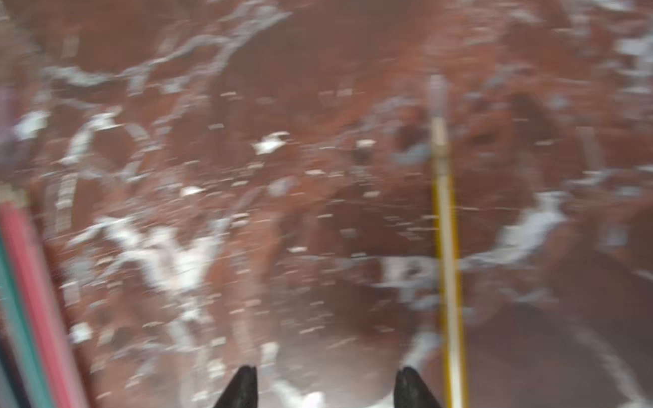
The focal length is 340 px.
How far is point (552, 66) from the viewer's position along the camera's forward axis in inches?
6.49

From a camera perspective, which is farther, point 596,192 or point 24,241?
point 24,241

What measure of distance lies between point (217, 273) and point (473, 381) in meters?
0.132

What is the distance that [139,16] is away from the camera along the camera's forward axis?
0.206 metres

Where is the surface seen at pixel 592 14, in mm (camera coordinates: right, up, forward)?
(131, 88, 164)

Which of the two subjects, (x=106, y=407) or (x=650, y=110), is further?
(x=106, y=407)

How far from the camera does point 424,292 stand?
0.163 metres

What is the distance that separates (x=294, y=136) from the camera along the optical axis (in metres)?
0.182

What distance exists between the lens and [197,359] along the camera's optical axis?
177 millimetres

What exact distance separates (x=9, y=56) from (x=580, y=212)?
13.54 inches

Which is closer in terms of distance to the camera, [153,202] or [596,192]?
[596,192]

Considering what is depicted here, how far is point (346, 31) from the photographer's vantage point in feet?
0.602

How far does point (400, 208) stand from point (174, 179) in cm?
12.5

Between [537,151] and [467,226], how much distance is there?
1.86 inches

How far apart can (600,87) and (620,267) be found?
7.9 centimetres

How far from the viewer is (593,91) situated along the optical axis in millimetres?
161

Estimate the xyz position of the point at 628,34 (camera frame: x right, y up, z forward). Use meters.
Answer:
(0.146, 0.076, 0.161)

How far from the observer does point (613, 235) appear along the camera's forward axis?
15.4 cm

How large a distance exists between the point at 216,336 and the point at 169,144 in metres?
0.102

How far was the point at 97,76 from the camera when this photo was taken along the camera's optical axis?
0.206 metres

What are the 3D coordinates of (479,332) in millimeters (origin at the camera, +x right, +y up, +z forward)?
(70, -55, 158)
